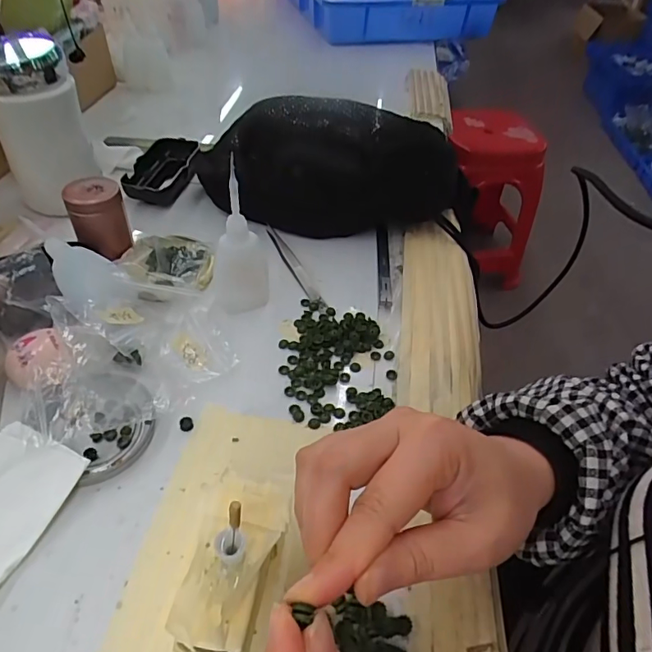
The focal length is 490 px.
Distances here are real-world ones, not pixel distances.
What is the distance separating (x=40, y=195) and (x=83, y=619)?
14.99 inches

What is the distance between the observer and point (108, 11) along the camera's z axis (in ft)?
2.559

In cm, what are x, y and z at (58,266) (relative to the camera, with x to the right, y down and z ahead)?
(-21.0, -4.7, 38.1)

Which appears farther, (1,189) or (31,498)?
(1,189)

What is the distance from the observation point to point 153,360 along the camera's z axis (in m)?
0.359

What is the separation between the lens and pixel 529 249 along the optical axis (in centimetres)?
162.0

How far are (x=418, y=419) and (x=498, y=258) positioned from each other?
1.502 metres

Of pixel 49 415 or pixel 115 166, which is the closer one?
pixel 49 415

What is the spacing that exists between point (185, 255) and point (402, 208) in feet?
0.750

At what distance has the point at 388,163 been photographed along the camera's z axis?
0.457 metres

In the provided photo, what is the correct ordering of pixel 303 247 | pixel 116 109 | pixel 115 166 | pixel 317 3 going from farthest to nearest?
pixel 317 3 → pixel 116 109 → pixel 115 166 → pixel 303 247

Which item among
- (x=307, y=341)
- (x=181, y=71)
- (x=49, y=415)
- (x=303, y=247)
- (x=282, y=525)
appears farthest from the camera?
(x=181, y=71)

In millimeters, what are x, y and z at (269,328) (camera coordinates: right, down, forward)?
(-45, 2, 390)

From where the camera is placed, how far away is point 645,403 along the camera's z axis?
0.324 meters

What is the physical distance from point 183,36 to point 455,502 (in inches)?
39.24

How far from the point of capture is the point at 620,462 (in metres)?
0.267

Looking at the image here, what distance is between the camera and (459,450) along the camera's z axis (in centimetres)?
19.8

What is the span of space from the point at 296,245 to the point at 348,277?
6.5 cm

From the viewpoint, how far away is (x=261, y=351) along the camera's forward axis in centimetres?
36.9

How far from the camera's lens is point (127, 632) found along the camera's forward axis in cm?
24.1

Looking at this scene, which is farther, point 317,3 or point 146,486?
point 317,3

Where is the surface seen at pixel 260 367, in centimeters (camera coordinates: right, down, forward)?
(-4.8, 3.1, 35.8)

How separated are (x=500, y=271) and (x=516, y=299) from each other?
0.138 m
